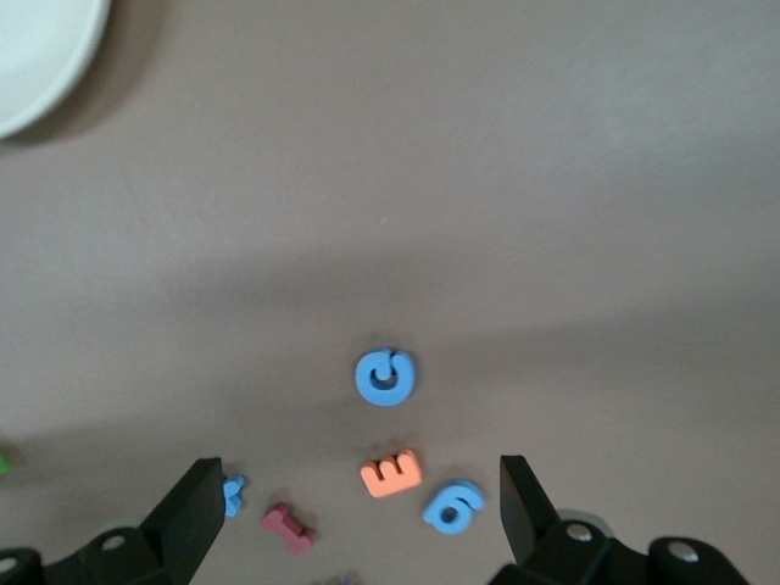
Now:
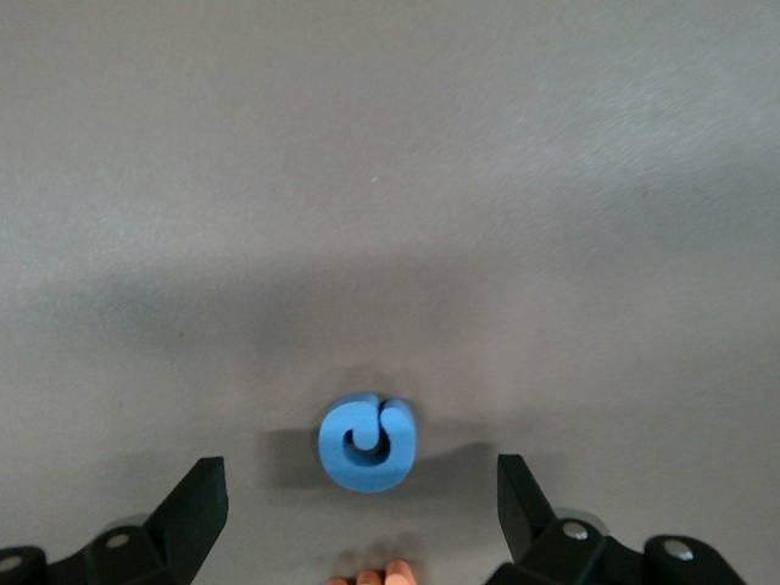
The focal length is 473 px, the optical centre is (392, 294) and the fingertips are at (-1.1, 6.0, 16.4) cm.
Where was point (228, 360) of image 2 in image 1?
[282, 324]
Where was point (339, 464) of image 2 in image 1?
[367, 389]
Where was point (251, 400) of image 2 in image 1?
[302, 351]
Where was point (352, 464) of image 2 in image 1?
[375, 389]
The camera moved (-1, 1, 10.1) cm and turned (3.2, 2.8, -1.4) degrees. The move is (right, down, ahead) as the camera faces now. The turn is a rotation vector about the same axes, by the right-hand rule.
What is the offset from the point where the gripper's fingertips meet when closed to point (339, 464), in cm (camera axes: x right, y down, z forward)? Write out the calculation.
Match in image 1: (367, 389)
Lens distortion: small
Corrected for the turn = (367, 389) rotated by (-3.2, -2.8, 1.4) degrees = (341, 416)
Disparity in y = 416 − 464 = -48 px
Pixels from centre = 416 − 294 = 122 px
Depth = (focal length × move down − pixels from centre × move ahead) ÷ disparity = (473 × 1 − 122 × 10.1) ÷ (-48) = (473 − 1232.2) ÷ (-48) = -759.2 ÷ (-48) = 15.8 cm
Right of the camera = (x − centre x) × depth ÷ focal length = (339 − 392) × 15.8 ÷ 473 = -1.8 cm
Down from the camera = (y − centre y) × depth ÷ focal length = (464 − 294) × 15.8 ÷ 473 = 5.7 cm
Offset = (right, down, depth) − fingertips = (-1.8, 5.7, 15.8) − (-1.1, 6.0, 16.4) = (-0.7, -0.3, -0.6) cm
Would closing now pinch that exact spot? yes
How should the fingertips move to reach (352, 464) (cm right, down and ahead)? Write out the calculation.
Match in image 1: (375, 389)
Lens distortion: small
Corrected for the turn = (375, 389) rotated by (-3.2, -2.8, 1.4) degrees = (349, 416)
Disparity in y = 416 − 464 = -48 px
Pixels from centre = 416 − 294 = 122 px
Depth = (focal length × move down − pixels from centre × move ahead) ÷ disparity = (473 × 1 − 122 × 10.1) ÷ (-48) = (473 − 1232.2) ÷ (-48) = -759.2 ÷ (-48) = 15.8 cm
Right of the camera = (x − centre x) × depth ÷ focal length = (352 − 392) × 15.8 ÷ 473 = -1.3 cm
Down from the camera = (y − centre y) × depth ÷ focal length = (464 − 294) × 15.8 ÷ 473 = 5.7 cm
Offset = (right, down, depth) − fingertips = (-1.3, 5.7, 15.8) − (-1.1, 6.0, 16.4) = (-0.2, -0.3, -0.6) cm
Would closing now pinch that exact spot? yes
